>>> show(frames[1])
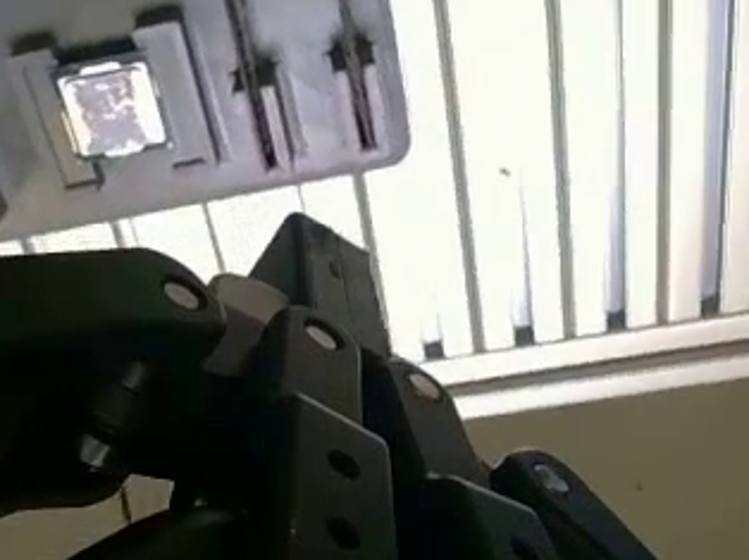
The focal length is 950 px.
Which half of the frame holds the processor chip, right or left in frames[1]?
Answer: left
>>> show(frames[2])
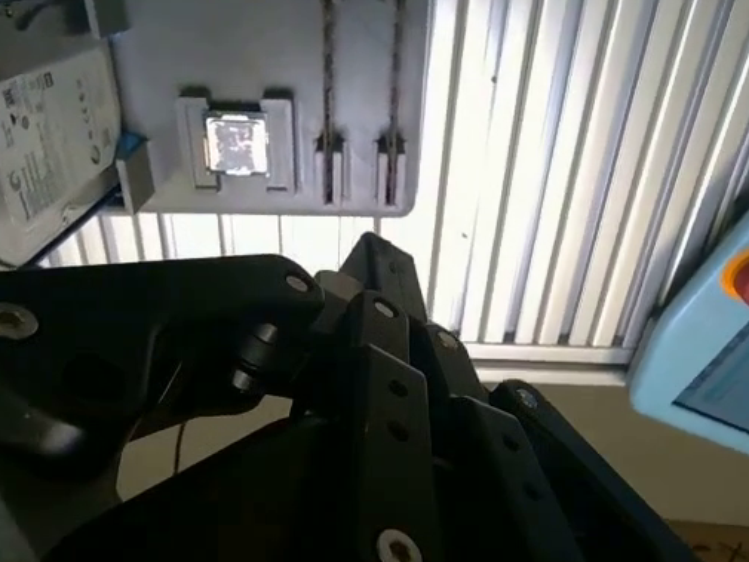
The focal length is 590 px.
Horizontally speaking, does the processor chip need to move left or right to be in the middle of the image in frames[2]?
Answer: right
